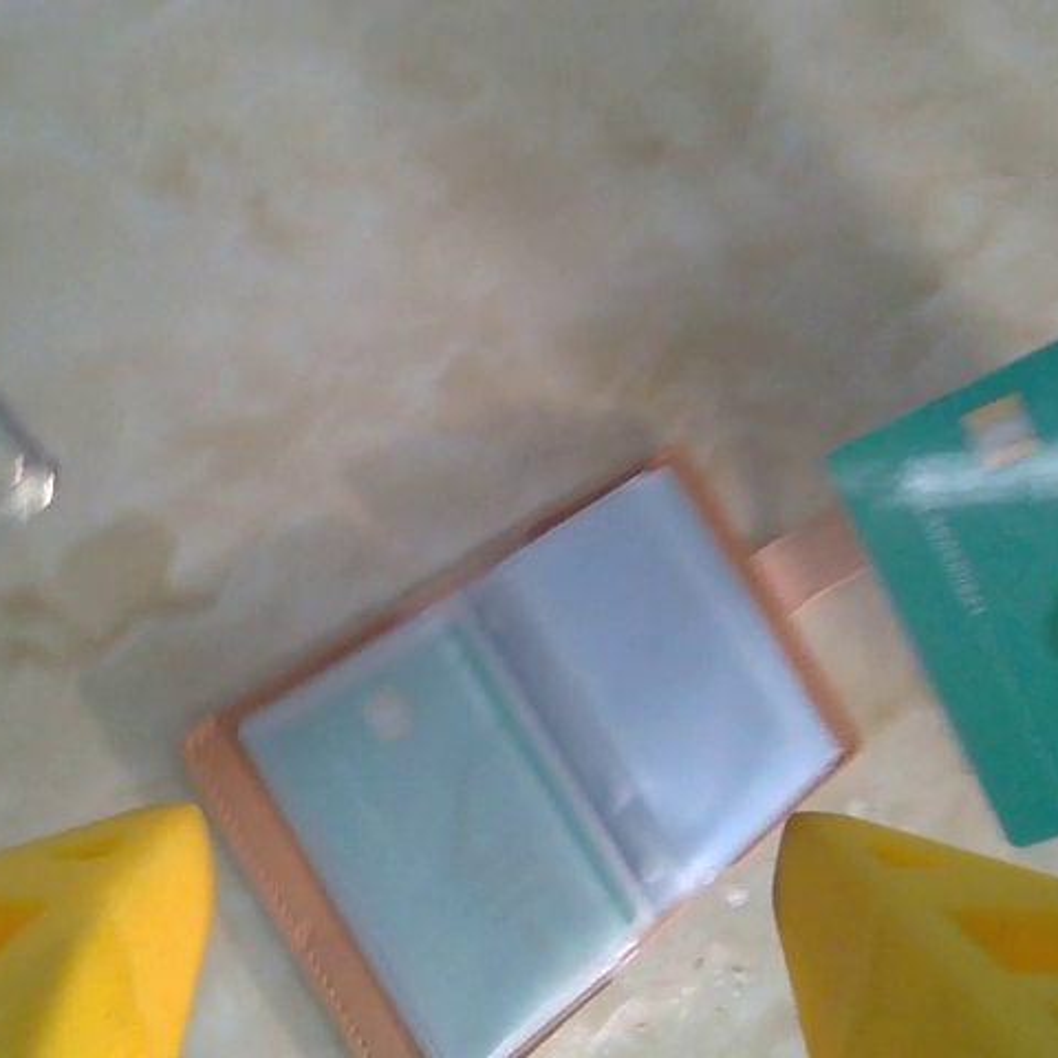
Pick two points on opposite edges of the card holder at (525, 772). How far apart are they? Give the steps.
Physical size ≈ 15.3 cm
Edges: (287, 936), (783, 626)
Apparent size = √((783 - 287)² + (936 - 626)²) = 585 px
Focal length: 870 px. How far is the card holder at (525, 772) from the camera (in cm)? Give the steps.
Depth = focal length × physical size / apparent size = 870 × 15.3 / 585 = 22.8 cm
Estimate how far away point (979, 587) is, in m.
0.154
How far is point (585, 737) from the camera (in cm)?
21.7
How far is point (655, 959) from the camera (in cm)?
21.8
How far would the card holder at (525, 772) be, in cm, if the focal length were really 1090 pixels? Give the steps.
Depth = focal length × physical size / apparent size = 1090 × 15.3 / 585 = 28.5 cm
